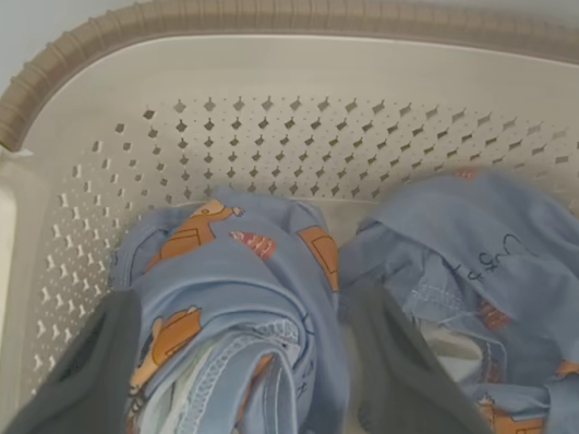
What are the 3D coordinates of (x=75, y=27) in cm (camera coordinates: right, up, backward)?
(-7.7, 6.8, -18.7)

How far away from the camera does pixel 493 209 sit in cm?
26.4

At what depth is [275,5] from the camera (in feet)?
0.595

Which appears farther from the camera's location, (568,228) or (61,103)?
(568,228)

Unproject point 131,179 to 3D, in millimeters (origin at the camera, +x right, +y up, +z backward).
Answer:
(-72, 17, -240)

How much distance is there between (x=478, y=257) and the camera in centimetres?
25.3

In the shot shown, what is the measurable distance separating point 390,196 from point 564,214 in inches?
3.25

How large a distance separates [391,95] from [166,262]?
0.120m

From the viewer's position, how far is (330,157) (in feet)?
0.878

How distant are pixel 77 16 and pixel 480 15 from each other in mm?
144

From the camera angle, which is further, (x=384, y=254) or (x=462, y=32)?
(x=384, y=254)

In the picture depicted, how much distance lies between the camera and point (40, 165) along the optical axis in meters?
0.190

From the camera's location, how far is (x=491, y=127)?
0.242 m

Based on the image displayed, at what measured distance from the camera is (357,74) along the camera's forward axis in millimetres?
212

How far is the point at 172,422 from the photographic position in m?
0.193

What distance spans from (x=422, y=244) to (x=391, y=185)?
1.76 inches

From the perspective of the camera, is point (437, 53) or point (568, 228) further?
point (568, 228)

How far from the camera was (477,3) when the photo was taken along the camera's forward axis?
18.9 centimetres

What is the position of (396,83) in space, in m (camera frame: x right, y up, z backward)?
(0.043, 0.053, -0.217)

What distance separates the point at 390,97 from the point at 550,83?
0.064 metres

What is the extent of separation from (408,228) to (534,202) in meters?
0.060
